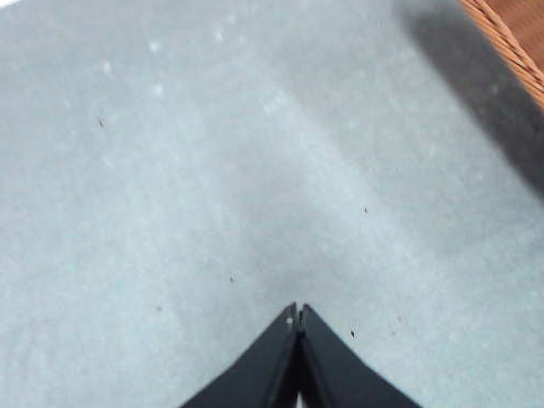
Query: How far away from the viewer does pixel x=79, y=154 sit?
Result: 57.7 cm
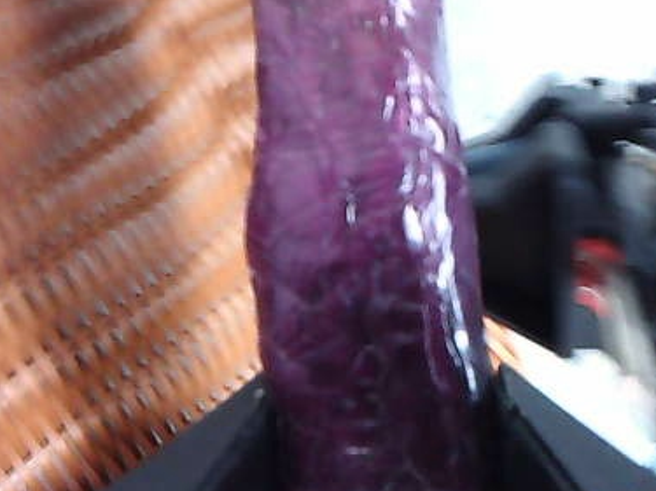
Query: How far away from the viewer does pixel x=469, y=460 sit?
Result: 10.3 cm
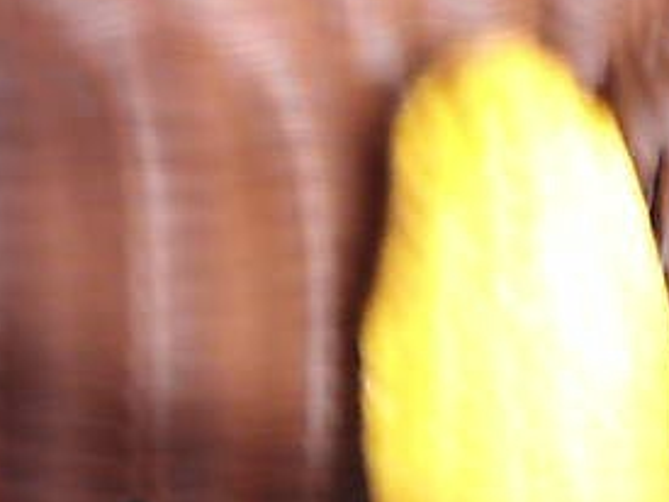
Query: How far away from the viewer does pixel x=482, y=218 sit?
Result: 19.5 cm
